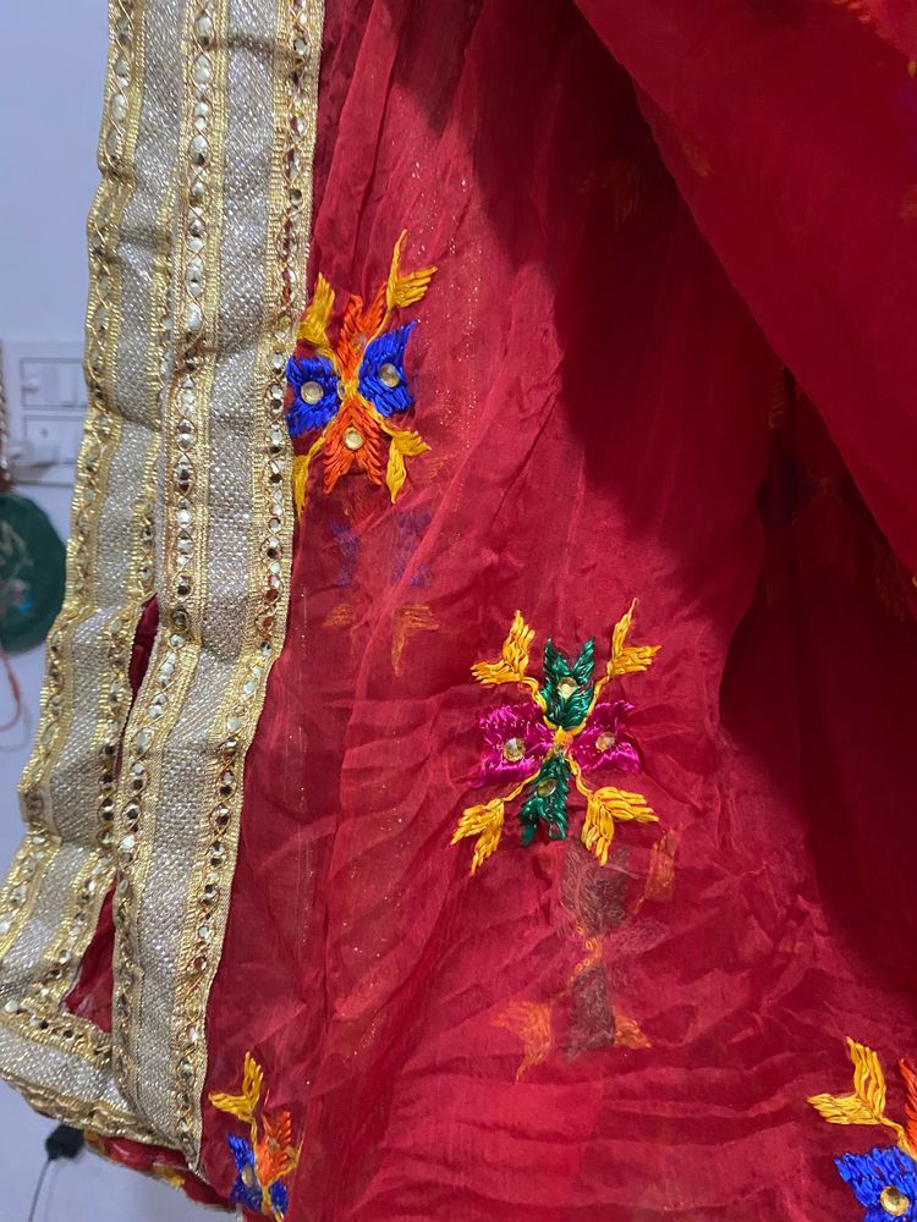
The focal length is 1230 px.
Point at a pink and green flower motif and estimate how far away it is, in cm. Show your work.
Location: (558, 743)
Opposite edges: (528, 843), (631, 606)
Size in the image = √((631 − 528)² + (843 − 606)²) = 258 px
Physical size ≈ 6.4 cm
Depth = focal length × physical size ÷ size in the image = 1230 × 6.4 ÷ 258 = 30.5 cm
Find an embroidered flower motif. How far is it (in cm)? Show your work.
Location: (355, 385)
Opposite edges: (301, 512), (404, 234)
Size in the image = √((404 − 301)² + (512 − 234)²) = 296 px
Physical size ≈ 7.5 cm
Depth = focal length × physical size ÷ size in the image = 1230 × 7.5 ÷ 296 = 31.2 cm
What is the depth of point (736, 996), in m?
0.29
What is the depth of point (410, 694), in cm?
29.5
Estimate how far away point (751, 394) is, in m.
0.30
